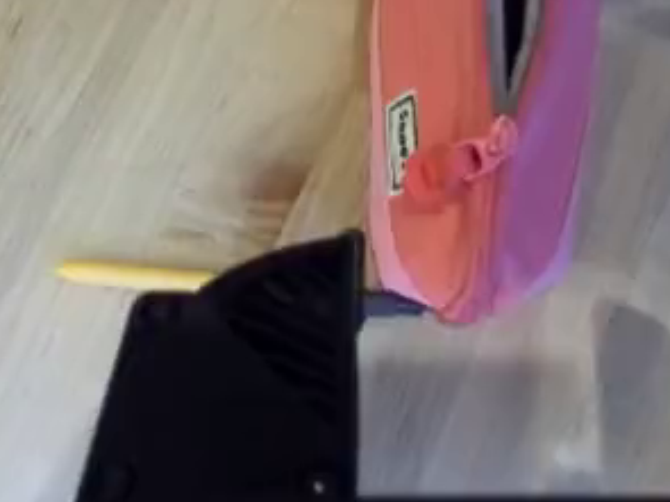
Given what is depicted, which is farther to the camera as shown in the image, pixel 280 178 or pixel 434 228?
pixel 280 178

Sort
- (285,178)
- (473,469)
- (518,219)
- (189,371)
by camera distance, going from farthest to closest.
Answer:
(285,178) → (473,469) → (518,219) → (189,371)

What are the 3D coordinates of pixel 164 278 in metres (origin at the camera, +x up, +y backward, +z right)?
(-0.011, -0.335, -0.068)

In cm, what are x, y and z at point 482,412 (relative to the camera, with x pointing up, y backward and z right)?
(-6.3, -32.4, 5.8)

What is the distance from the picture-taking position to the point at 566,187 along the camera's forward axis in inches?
11.71

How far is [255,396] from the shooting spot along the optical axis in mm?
124

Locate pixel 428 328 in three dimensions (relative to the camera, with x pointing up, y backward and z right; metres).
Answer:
(-0.031, -0.331, 0.037)

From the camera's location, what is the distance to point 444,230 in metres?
0.276

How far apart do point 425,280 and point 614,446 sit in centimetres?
10.1

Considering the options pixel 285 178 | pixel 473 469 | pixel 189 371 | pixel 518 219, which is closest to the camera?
pixel 189 371

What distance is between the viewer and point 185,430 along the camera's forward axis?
0.119 metres

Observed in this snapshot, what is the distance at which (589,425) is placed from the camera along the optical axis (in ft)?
1.054

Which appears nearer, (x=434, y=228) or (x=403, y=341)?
(x=434, y=228)

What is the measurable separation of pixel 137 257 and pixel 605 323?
0.191 meters

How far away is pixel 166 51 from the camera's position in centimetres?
36.1

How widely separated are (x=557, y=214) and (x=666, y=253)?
0.067 meters

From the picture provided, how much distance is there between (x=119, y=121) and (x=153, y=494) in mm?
269

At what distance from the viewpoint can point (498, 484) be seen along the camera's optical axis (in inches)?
12.51

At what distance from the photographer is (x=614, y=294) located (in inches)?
13.06

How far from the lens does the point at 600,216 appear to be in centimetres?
33.9

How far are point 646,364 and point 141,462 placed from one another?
25.9 cm

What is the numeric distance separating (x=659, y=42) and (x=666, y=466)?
17.9cm
